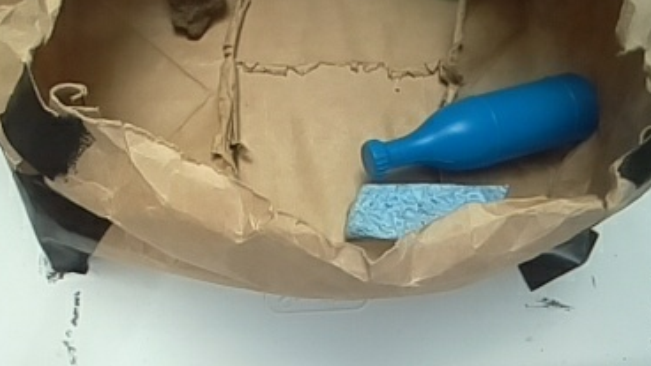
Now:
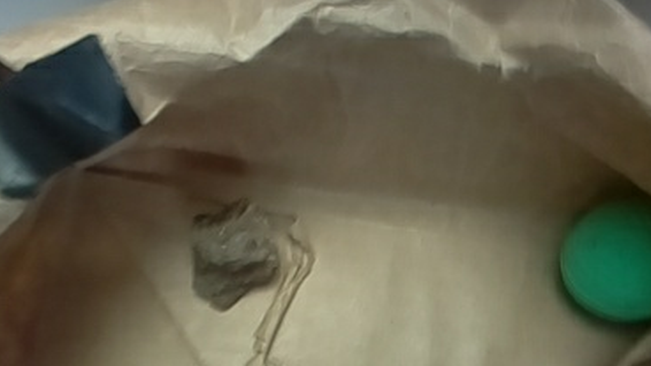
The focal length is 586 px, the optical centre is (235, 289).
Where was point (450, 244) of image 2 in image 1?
out of view
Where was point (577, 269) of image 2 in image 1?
out of view
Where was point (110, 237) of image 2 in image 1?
[104, 11]
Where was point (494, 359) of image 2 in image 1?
[388, 29]
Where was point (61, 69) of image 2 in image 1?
out of view
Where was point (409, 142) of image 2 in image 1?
out of view
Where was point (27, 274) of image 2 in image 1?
[50, 49]
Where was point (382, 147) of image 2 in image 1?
out of view
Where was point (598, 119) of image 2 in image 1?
out of view
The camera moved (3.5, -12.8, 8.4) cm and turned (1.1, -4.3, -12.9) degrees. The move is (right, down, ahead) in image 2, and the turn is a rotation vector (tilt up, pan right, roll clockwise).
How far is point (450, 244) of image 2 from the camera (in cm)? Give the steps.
Match in image 1: out of view, so can't triangulate
Depth ≈ 21.0 cm
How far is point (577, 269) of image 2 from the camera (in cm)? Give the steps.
Match in image 1: out of view, so can't triangulate
Depth ≈ 18.9 cm
